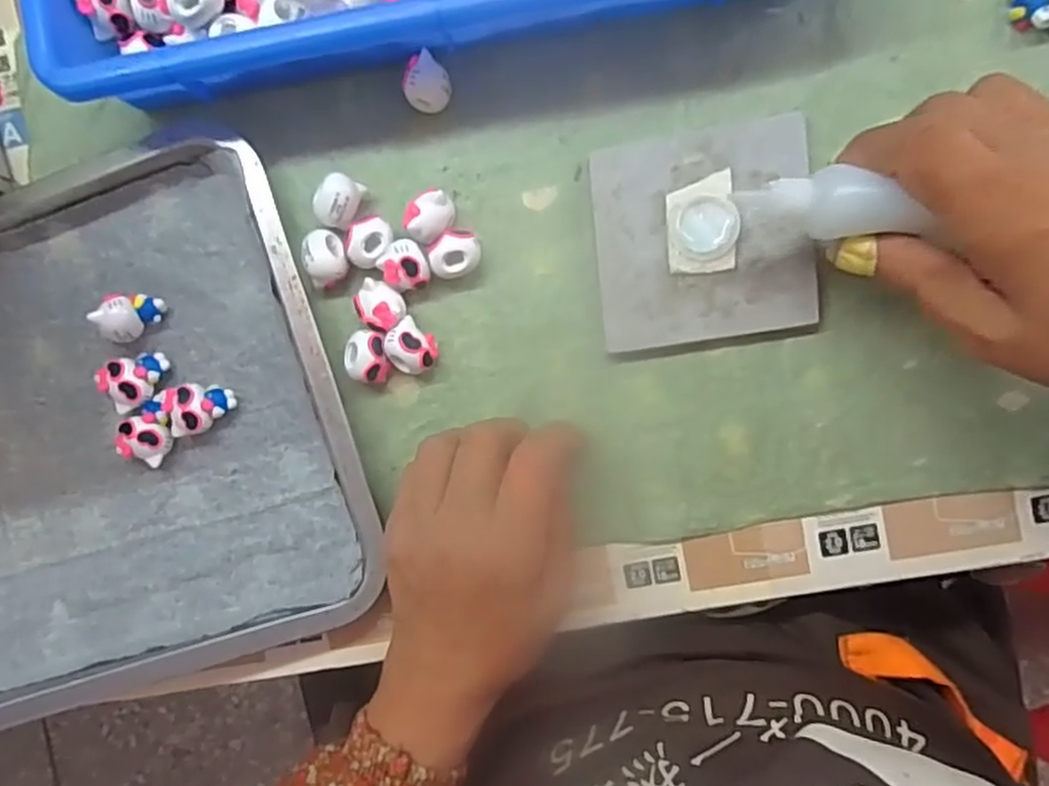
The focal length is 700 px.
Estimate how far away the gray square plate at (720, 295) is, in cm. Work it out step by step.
Endpoints: (590, 201), (811, 167)
Physical span ≈ 10.6 cm
Span in pixels = sqrt((811 - 590)^2 + (201 - 167)^2) = 224 px
Depth = focal length * physical span / span in pixels = 700 * 10.6 / 224 = 33.1 cm
